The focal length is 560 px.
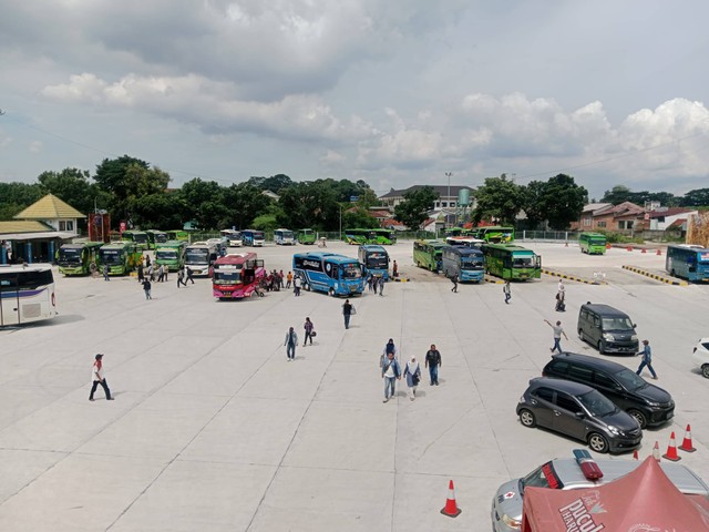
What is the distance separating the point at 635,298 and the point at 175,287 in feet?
99.4

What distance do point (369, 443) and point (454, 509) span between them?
345 centimetres

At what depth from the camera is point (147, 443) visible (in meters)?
12.6

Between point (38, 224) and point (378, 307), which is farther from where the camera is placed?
point (38, 224)

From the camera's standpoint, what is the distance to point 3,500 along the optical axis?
10117mm

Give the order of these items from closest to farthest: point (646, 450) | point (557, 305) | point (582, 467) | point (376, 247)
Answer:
point (582, 467), point (646, 450), point (557, 305), point (376, 247)

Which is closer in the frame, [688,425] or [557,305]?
[688,425]

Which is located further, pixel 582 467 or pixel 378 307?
pixel 378 307

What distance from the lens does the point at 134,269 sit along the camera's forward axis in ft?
150

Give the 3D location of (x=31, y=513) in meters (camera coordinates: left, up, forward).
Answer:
(5.63, -4.31, 9.68)

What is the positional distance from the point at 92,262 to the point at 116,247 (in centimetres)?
236

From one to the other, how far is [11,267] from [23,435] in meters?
14.2

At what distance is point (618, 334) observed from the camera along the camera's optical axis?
21.4 metres

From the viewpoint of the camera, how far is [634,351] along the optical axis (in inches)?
835

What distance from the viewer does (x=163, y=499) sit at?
10203mm

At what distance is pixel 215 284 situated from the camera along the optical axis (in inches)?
1276

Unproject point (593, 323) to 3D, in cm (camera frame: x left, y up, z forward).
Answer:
(-972, -232, 2262)

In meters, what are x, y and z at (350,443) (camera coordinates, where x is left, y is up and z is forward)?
(0.09, -4.09, 12.79)

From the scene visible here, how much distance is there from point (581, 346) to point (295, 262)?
2070cm

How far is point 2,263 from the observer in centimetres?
4775

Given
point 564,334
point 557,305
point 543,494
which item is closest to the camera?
point 543,494

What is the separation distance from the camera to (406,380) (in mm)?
17219

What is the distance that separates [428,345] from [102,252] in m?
30.9
